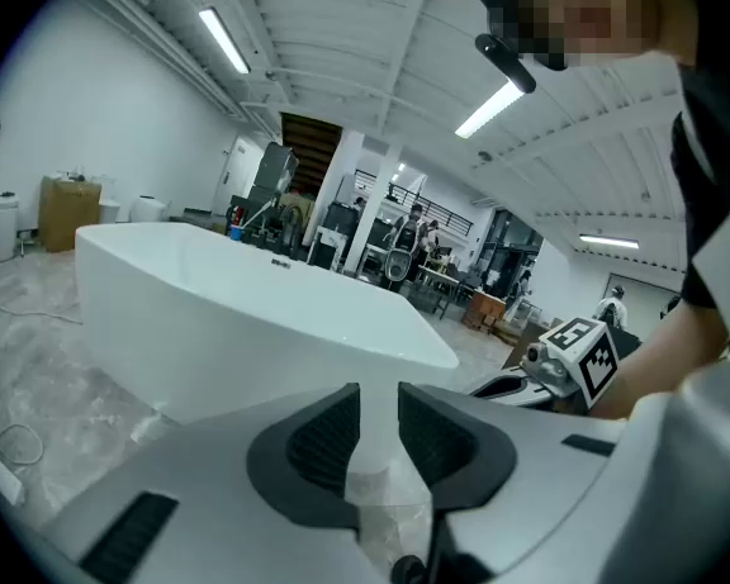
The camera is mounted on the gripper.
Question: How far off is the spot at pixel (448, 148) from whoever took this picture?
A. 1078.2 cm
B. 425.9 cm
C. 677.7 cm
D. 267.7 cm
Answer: D. 267.7 cm

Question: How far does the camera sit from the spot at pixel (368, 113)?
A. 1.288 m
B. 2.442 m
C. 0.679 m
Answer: B. 2.442 m

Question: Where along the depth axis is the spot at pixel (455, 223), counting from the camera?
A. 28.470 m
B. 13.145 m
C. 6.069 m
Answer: C. 6.069 m

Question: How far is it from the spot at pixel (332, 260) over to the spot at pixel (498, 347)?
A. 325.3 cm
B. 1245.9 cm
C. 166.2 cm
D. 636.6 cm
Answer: A. 325.3 cm

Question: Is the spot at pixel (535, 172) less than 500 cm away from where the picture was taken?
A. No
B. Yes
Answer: B. Yes

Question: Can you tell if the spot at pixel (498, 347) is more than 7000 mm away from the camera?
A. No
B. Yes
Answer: A. No

